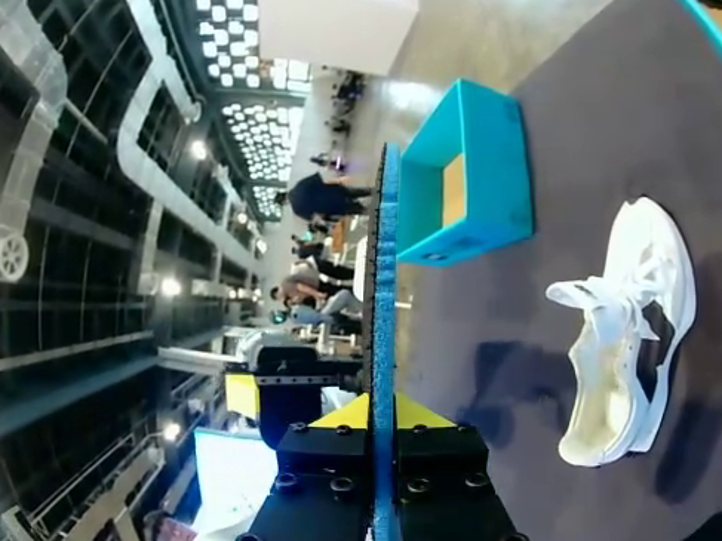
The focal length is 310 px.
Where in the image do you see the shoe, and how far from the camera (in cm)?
[630,346], 18.8 cm

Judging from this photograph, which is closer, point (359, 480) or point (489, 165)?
point (359, 480)

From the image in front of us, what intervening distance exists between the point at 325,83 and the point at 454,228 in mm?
7567

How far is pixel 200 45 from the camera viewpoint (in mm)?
4825

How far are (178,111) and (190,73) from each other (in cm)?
107.7

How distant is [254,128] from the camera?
22.598 feet

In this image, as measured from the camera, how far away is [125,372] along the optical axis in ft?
14.922

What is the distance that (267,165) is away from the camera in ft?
24.495

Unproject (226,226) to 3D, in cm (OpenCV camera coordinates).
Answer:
(-351.0, -116.2, 752.5)

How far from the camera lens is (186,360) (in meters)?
5.809

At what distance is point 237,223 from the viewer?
766.0cm

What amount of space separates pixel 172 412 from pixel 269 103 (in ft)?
25.192

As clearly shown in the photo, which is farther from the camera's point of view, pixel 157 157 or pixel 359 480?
pixel 157 157

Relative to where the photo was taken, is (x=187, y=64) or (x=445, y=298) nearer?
(x=445, y=298)

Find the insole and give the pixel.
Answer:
(384, 286)

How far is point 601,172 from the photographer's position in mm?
321

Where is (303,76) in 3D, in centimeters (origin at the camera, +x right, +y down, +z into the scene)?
(-137.6, -438.0, 599.5)

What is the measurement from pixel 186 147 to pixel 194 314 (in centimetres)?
404.7

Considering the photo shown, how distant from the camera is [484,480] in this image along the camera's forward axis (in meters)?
0.065
